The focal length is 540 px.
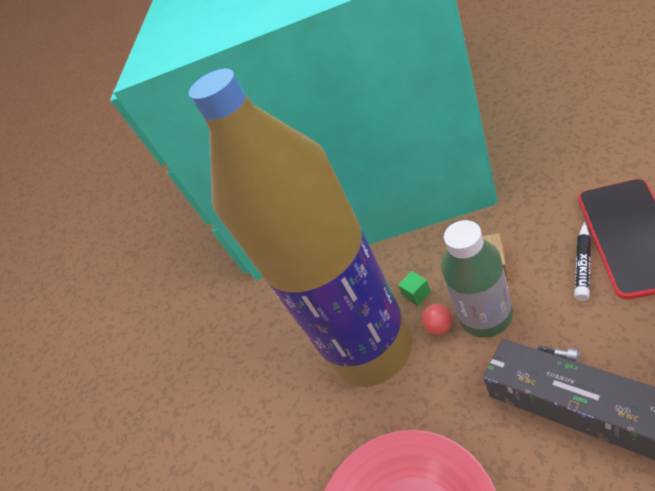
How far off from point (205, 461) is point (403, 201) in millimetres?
331

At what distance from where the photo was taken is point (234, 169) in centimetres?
34.9

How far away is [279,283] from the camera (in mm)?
412

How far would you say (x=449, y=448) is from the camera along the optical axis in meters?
0.428

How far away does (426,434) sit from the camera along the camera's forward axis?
44.1 centimetres

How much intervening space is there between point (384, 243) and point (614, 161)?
272 mm

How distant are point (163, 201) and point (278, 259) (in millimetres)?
538

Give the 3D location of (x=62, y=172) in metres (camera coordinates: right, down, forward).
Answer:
(-0.500, -0.138, 1.067)

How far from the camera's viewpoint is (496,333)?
49.7 cm

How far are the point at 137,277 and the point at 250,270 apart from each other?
0.647ft

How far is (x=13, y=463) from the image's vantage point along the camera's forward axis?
2.040ft

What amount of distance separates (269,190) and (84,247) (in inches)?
24.14

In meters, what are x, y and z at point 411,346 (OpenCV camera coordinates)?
(0.083, 0.099, 0.526)

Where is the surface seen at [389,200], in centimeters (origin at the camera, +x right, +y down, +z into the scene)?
(6.8, -5.0, 59.2)

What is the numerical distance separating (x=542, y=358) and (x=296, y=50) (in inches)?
12.97

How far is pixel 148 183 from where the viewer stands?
92.2cm

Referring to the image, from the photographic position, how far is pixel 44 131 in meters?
1.243

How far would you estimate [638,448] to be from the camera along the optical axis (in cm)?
38.2
